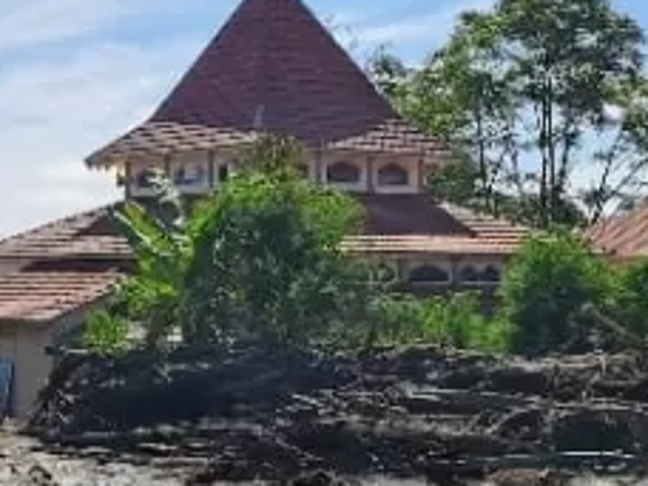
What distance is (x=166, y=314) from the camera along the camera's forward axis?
30.6m

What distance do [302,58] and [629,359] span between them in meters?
18.2

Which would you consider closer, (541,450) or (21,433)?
(541,450)

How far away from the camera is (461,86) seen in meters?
51.3

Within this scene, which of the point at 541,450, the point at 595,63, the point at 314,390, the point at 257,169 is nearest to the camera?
the point at 541,450

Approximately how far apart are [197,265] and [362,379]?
16.2 feet

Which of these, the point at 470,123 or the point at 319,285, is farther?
the point at 470,123

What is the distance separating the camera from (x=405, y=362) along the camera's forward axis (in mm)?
26625

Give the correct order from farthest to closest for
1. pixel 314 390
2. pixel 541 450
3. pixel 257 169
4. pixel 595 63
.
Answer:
pixel 595 63
pixel 257 169
pixel 314 390
pixel 541 450

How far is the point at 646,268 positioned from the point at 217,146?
1229cm

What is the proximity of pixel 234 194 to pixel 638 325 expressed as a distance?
706 cm

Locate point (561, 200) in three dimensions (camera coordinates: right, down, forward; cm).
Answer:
(709, -131, 5292)

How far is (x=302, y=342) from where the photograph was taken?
2947cm

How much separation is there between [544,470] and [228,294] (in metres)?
10.4

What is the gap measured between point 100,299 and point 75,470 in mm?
9727

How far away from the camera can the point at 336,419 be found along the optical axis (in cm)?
2352

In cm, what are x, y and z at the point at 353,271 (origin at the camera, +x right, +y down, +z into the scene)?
(50, 50, 3054)

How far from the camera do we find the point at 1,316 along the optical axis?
3429 cm

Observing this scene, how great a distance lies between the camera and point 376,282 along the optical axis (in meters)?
31.4

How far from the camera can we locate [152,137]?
39.8 m

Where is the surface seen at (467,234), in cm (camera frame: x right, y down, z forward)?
(307, -19, 3773)

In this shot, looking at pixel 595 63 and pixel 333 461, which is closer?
pixel 333 461

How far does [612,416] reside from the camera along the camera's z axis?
2124cm
